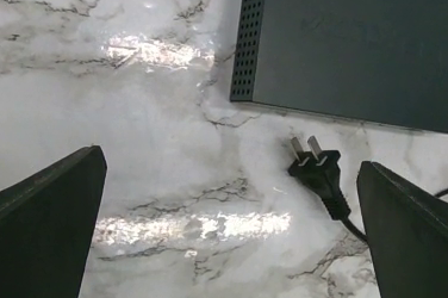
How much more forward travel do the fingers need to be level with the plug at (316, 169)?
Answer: 63 millimeters in the pointing direction.
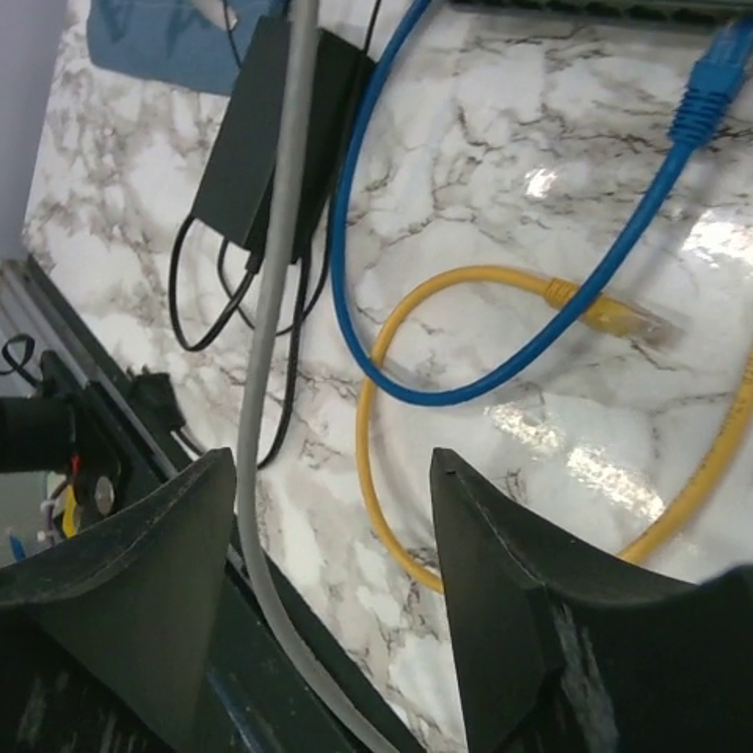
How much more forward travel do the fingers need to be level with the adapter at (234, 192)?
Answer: 185 millimeters in the pointing direction.
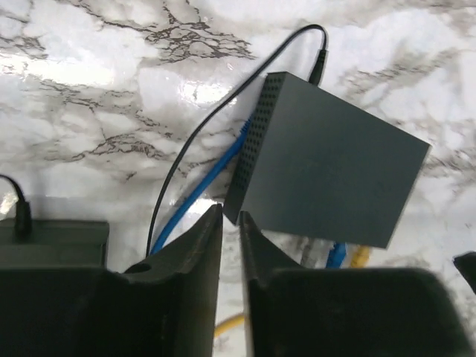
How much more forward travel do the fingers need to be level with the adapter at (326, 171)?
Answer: 57 millimeters in the pointing direction.
